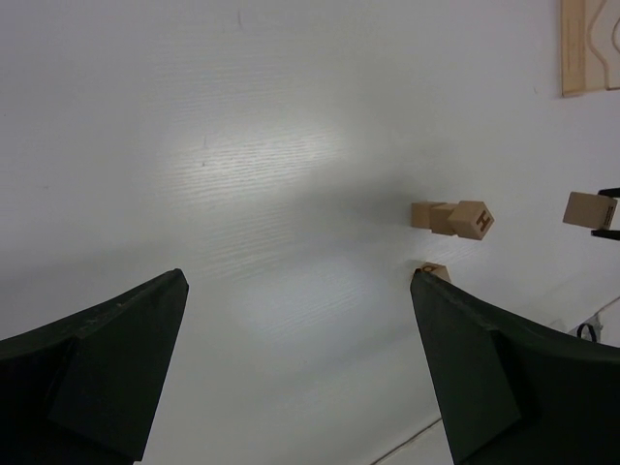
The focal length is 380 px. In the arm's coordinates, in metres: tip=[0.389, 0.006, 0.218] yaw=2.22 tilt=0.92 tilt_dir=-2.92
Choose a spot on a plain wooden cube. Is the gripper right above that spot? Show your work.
Plain wooden cube: pixel (588, 210)
Going straight down, the gripper lands at: (193, 241)
Gap right in the picture ~ 0.320 m
Gap up in the picture ~ 0.023 m
Picture right, in the arm's axes = (cos(yaw), sin(yaw)) = (cos(2.22), sin(2.22)) = (-0.605, 0.797)
Picture up, in the arm's axes = (-sin(yaw), cos(yaw)) = (-0.797, -0.605)
Move = gap right * picture right + gap up * picture up = 0.320 * (-0.605, 0.797) + 0.023 * (-0.797, -0.605) = (-0.212, 0.241) m
Goal = tip + move = (0.389, 0.006) + (-0.212, 0.241) = (0.177, 0.247) m
Length of the move = sqrt((-0.212)**2 + 0.241**2) = 0.321 m
Lined up (within 0.02 m)? 0.321 >= 0.02, so no
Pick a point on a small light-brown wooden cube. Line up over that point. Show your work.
Small light-brown wooden cube: pixel (440, 213)
Going straight down, the gripper lands at: (193, 241)
Gap right in the picture ~ 0.261 m
Gap up in the picture ~ 0.021 m
Picture right, in the arm's axes = (cos(yaw), sin(yaw)) = (cos(2.22), sin(2.22)) = (-0.605, 0.797)
Picture up, in the arm's axes = (-sin(yaw), cos(yaw)) = (-0.797, -0.605)
Move = gap right * picture right + gap up * picture up = 0.261 * (-0.605, 0.797) + 0.021 * (-0.797, -0.605) = (-0.175, 0.195) m
Goal = tip + move = (0.389, 0.006) + (-0.175, 0.195) = (0.214, 0.201) m
Length of the move = sqrt((-0.175)**2 + 0.195**2) = 0.262 m
Lined up before moving (within 0.02 m)? 0.262 >= 0.02, so no
